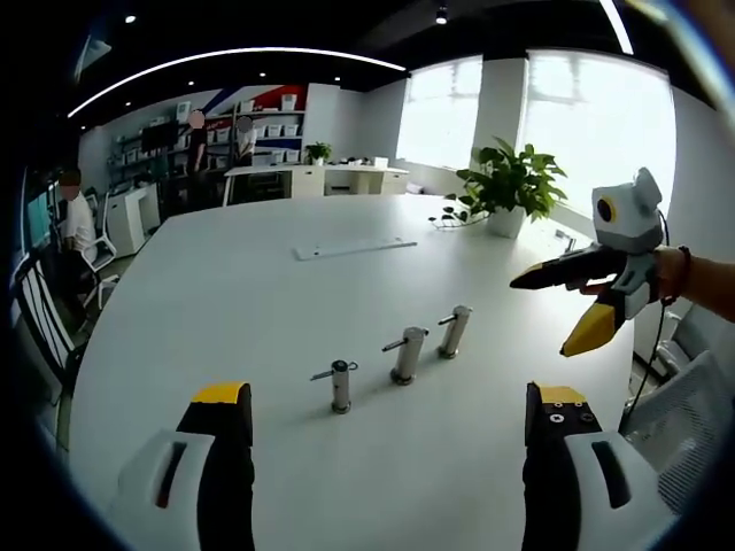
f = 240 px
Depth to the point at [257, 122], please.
3.725 m
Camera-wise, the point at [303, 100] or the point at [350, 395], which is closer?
The point at [350, 395]
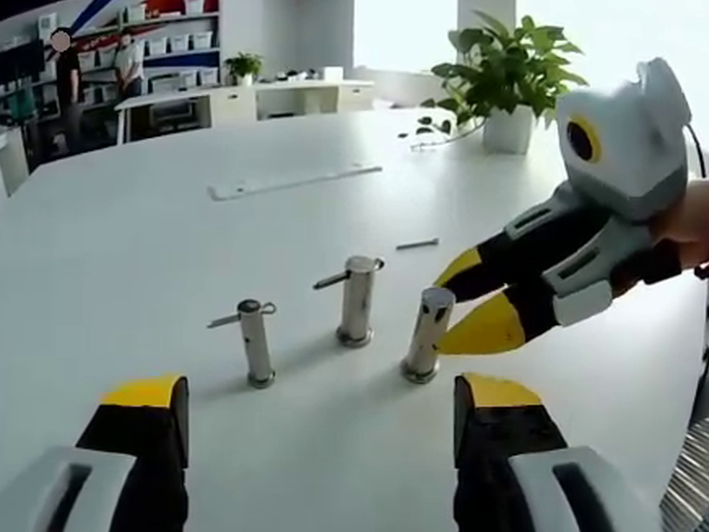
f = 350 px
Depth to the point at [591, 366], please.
0.221 m
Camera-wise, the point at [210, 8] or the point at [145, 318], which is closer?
The point at [145, 318]
